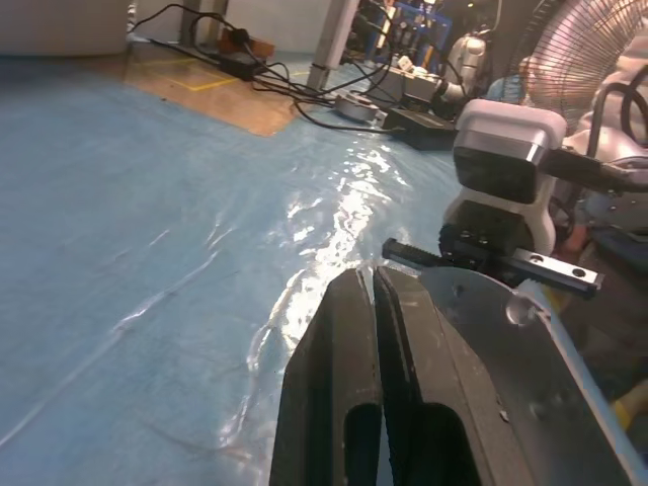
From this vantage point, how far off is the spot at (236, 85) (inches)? 28.8
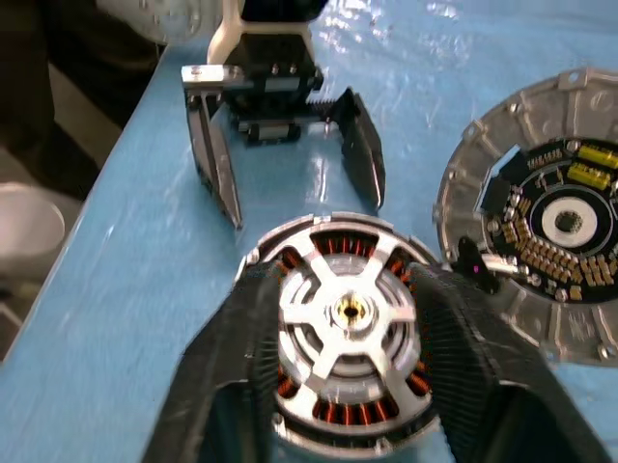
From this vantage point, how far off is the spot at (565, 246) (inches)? 5.1
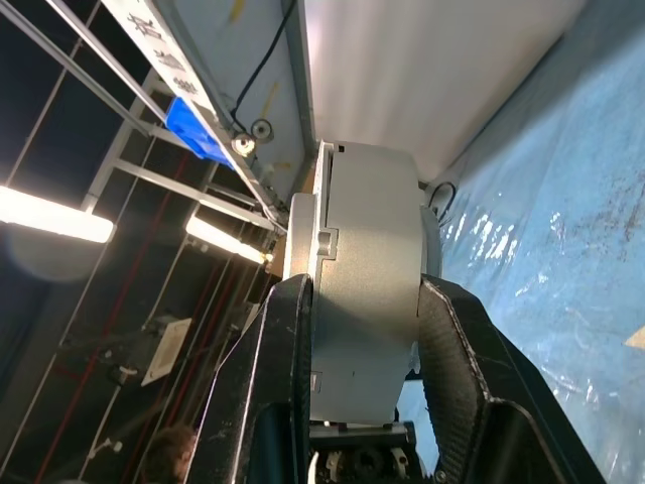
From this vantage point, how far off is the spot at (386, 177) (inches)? 4.0
